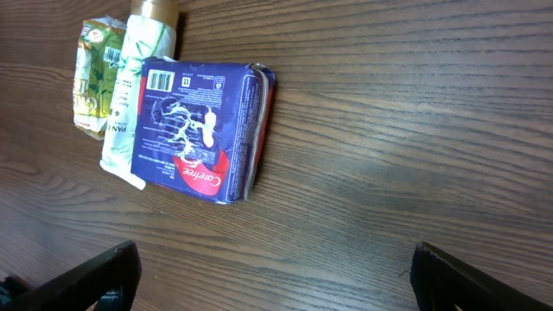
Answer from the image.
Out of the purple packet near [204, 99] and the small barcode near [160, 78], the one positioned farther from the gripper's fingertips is the small barcode.
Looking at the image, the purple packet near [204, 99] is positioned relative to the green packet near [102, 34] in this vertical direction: down.
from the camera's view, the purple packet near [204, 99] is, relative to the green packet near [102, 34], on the right.
